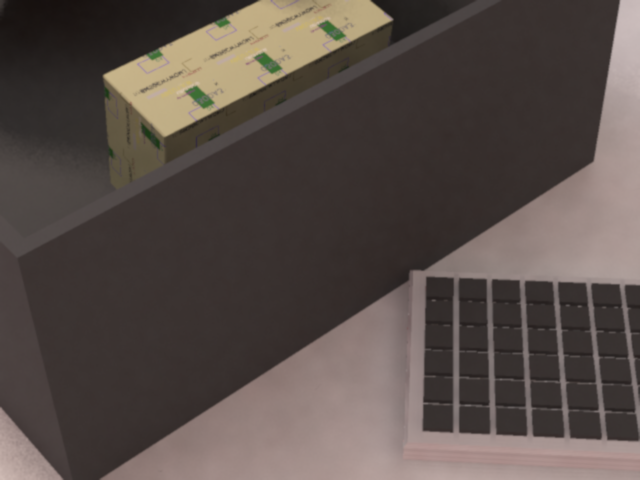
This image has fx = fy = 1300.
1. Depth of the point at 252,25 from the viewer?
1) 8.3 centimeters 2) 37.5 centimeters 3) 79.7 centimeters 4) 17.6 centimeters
3
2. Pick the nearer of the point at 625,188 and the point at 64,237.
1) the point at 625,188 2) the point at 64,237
2
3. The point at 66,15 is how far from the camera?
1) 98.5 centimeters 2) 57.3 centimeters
1
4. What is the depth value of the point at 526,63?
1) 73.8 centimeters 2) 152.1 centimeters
1
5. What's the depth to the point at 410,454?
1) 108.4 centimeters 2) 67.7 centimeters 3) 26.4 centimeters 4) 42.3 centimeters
2
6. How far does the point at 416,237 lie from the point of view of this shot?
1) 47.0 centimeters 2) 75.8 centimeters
2
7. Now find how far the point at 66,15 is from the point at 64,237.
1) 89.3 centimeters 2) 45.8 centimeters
2
